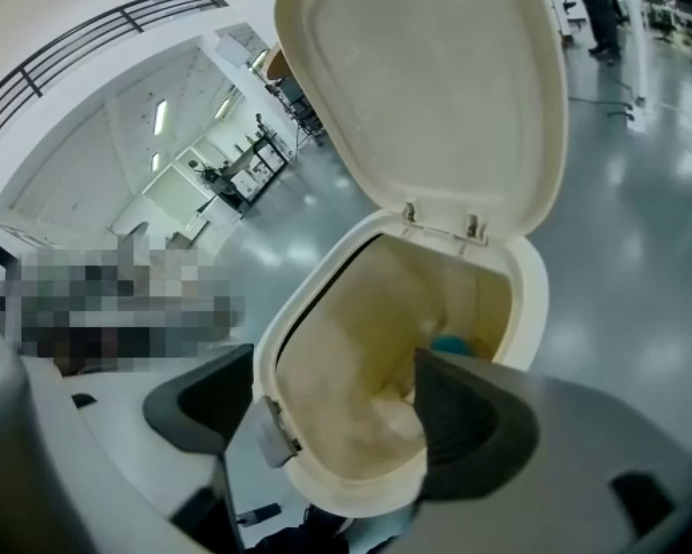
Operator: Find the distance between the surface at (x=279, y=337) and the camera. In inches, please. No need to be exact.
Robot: About 9 in.
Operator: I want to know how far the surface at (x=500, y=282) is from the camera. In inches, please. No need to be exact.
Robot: I'd estimate 6 in.
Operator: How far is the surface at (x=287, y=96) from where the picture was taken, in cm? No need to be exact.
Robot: It's about 201 cm away.
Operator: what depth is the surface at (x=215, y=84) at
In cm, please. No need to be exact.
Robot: It's about 303 cm away.
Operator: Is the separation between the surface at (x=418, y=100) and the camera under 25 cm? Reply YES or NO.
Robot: YES
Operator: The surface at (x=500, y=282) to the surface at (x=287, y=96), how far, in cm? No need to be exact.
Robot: That's roughly 314 cm.
